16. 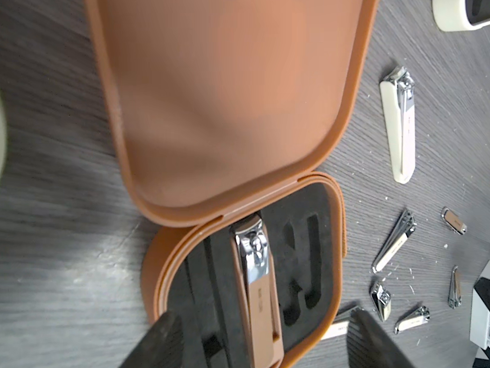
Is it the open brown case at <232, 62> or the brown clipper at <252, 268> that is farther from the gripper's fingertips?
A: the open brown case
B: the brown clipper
A
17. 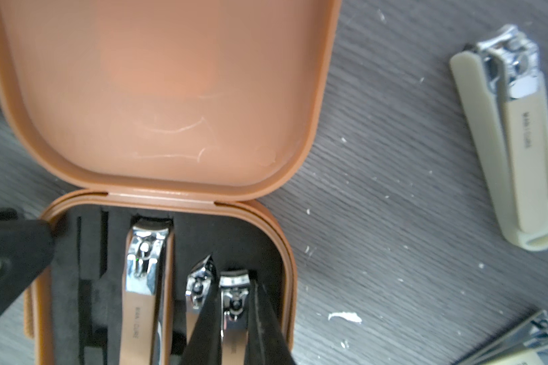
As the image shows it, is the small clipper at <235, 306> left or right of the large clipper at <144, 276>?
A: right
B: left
A
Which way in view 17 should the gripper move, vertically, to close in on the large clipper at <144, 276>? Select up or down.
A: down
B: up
B
